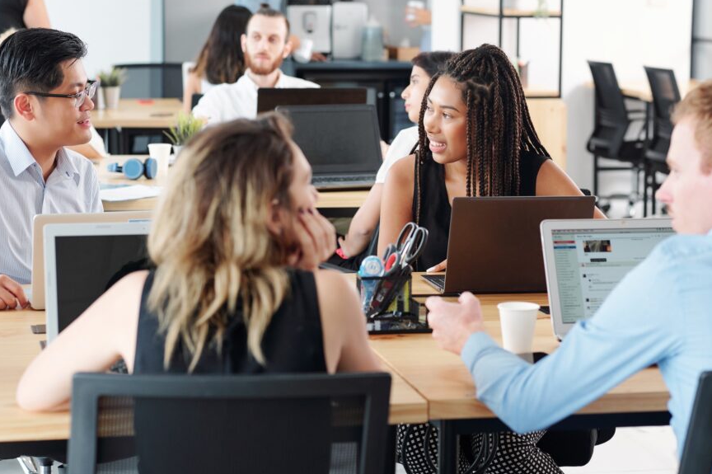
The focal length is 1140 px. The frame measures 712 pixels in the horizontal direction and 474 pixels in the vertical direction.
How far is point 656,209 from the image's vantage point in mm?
7060

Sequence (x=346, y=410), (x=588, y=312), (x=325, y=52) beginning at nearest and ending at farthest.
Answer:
1. (x=346, y=410)
2. (x=588, y=312)
3. (x=325, y=52)

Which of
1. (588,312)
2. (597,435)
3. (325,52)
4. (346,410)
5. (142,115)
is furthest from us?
(325,52)

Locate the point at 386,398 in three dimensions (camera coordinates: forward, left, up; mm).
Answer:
(1306, -34, -185)

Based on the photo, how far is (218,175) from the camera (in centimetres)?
138

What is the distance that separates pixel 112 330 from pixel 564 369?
61cm

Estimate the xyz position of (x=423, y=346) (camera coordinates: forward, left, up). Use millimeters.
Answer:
(1985, -118, -191)

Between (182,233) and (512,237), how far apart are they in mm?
1079

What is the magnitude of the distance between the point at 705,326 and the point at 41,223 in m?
1.18

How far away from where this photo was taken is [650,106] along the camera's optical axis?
7.06 metres

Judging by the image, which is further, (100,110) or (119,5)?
(119,5)

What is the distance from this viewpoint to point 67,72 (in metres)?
2.68

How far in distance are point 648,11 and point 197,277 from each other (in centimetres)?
669

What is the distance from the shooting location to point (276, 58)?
490cm

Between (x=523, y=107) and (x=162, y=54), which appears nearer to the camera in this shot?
(x=523, y=107)

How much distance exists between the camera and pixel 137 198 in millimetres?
3460

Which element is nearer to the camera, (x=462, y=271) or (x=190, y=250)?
(x=190, y=250)

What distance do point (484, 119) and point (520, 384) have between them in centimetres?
127

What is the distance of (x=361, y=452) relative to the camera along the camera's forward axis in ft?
4.43

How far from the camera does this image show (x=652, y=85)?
253 inches

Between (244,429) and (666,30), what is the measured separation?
22.9ft

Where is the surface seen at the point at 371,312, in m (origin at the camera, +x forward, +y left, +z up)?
(2.11, -0.03, -0.14)

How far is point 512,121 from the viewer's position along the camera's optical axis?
2.79m
